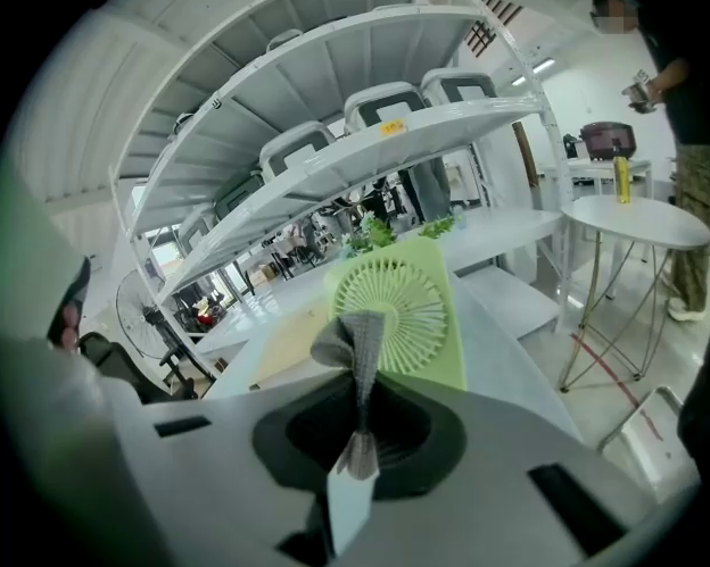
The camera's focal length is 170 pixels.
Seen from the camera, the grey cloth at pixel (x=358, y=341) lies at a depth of 96 millimetres.
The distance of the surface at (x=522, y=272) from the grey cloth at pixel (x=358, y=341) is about 1416 millimetres.
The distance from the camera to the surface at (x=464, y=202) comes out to 2694 millimetres.
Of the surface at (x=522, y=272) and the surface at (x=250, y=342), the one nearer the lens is the surface at (x=250, y=342).
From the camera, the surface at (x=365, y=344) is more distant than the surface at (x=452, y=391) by 28 millimetres.
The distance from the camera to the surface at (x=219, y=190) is 628 millimetres.
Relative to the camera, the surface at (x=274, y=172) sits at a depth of 561 millimetres.
